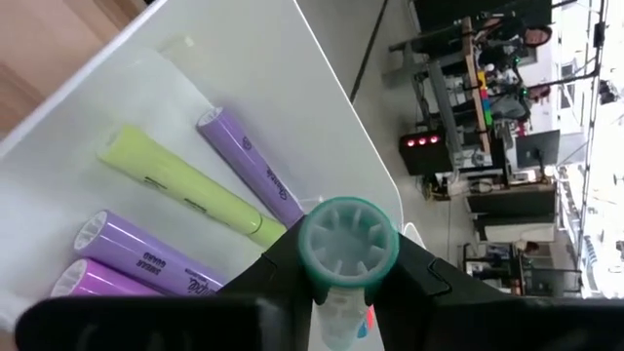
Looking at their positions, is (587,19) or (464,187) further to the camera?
(464,187)

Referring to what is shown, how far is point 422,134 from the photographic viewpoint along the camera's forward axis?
10.289ft

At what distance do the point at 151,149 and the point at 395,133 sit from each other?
3249 mm

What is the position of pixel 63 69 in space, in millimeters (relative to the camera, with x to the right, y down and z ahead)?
(-104, -45, 130)

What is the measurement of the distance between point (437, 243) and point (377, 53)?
248.8cm

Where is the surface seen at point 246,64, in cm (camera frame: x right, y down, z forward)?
(-3.4, -5.7, 15.8)

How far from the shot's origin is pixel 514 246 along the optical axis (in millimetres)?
4319

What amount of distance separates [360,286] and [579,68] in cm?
433.3

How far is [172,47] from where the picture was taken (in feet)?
0.50

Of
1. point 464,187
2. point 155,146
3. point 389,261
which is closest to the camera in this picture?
point 389,261

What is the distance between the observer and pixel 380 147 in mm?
2850

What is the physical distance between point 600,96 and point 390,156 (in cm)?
238.4

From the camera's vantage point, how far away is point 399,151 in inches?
128.67

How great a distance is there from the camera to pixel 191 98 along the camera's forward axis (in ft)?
0.56

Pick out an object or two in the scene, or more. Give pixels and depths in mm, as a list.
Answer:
- yellow-green marker [185, 185]: 156 mm
- purple markers [133, 243]: 127 mm

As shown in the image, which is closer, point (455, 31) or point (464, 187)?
point (455, 31)

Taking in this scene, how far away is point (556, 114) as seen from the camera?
343.3 centimetres

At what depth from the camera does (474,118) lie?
9.880 feet
